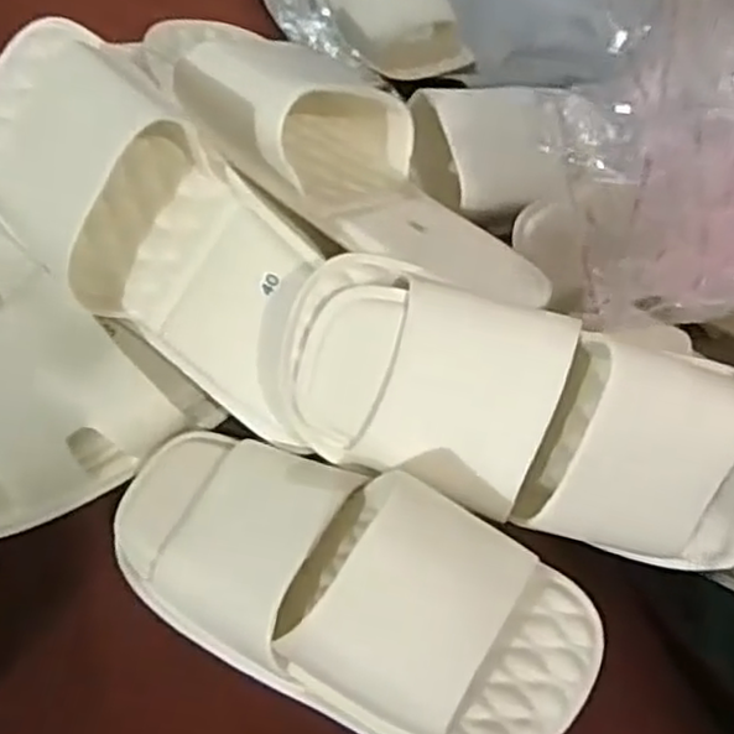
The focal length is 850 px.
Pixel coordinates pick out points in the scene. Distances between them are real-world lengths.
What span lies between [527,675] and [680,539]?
93 mm

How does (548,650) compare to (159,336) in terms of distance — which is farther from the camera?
(159,336)

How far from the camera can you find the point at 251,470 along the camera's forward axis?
41.0cm

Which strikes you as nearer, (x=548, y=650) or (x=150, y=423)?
(x=548, y=650)

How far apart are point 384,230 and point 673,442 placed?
0.187m

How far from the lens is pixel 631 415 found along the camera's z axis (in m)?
0.349

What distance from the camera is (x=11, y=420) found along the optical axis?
1.367ft

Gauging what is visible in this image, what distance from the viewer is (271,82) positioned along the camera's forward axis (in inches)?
18.63

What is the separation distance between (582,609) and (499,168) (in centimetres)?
26.9

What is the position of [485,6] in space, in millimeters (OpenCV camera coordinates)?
(119, -362, 894)

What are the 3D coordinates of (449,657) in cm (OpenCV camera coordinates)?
(3.3, 11.7, 33.1)

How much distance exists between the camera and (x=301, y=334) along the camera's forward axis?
0.387 m

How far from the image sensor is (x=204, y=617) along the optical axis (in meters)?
0.384

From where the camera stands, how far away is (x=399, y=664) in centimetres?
32.9

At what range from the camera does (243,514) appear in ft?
1.307

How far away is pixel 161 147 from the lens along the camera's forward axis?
44.1cm

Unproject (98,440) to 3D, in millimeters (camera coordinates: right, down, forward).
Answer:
(-138, 39, 430)

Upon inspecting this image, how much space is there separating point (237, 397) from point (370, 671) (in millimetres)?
161

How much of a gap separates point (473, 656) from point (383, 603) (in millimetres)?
42

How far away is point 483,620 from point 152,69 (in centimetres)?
35.0
